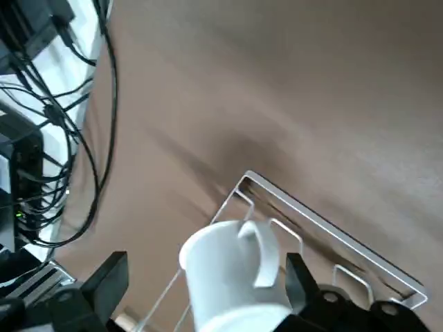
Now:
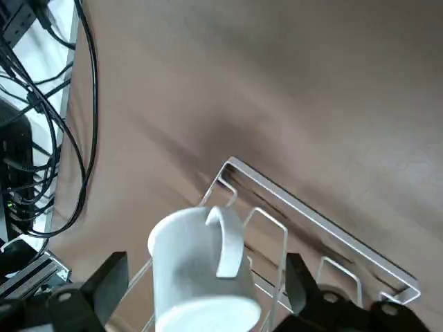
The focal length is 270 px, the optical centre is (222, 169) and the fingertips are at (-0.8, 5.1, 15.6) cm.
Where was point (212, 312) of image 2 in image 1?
[249, 320]
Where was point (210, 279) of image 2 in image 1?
[247, 289]
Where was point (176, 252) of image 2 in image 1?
[213, 264]
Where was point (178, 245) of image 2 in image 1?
[214, 258]
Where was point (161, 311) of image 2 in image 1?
[202, 321]
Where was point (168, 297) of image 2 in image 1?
[209, 308]
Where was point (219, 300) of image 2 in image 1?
[257, 308]
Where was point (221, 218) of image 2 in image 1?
[257, 232]
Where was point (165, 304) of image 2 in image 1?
[206, 314]
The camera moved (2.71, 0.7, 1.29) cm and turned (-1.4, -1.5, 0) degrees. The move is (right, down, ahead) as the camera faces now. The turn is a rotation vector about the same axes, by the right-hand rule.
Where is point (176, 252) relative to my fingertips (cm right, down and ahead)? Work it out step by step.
Match in image 1: (213, 264)
Lens distortion: small
Corrected for the turn = (213, 264) rotated by (1.4, 1.5, 0) degrees = (220, 257)
Disparity in x = 220 − 176 = 44 px
Pixels from centre = 220 − 222 = -2 px
Depth = (focal length × move right − pixels from centre × move ahead) / disparity = (270 × 2.71 − (-2) × 1.29) / 44 = (731.7 − (-2.58)) / 44 = 734.28 / 44 = 16.7 cm
Right of the camera = (x − centre x) × depth / focal length = (176 − 222) × 16.7 / 270 = -2.8 cm
Down from the camera = (y − centre y) × depth / focal length = (252 − 169) × 16.7 / 270 = 5.1 cm
Offset = (right, down, depth) − fingertips = (-2.8, 5.1, 16.7) − (-0.8, 5.1, 15.6) = (-2.0, 0.0, 1.1) cm
Between the fingers? maybe
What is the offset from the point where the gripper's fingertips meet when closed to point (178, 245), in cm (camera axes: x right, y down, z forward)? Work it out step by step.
Match in image 1: (214, 258)
Lens distortion: small
Corrected for the turn = (214, 258) rotated by (1.4, 1.5, 0) degrees = (221, 251)
Disparity in x = 221 − 178 = 43 px
Pixels from centre = 221 − 222 = -1 px
Depth = (focal length × move right − pixels from centre × move ahead) / disparity = (270 × 2.71 − (-1) × 1.29) / 43 = (731.7 − (-1.29)) / 43 = 732.99 / 43 = 17.0 cm
Right of the camera = (x − centre x) × depth / focal length = (178 − 222) × 17.0 / 270 = -2.8 cm
Down from the camera = (y − centre y) × depth / focal length = (245 − 169) × 17.0 / 270 = 4.8 cm
Offset = (right, down, depth) − fingertips = (-2.8, 4.8, 17.0) − (-0.8, 5.1, 15.6) = (-2.0, -0.3, 1.4) cm
Between the fingers? maybe
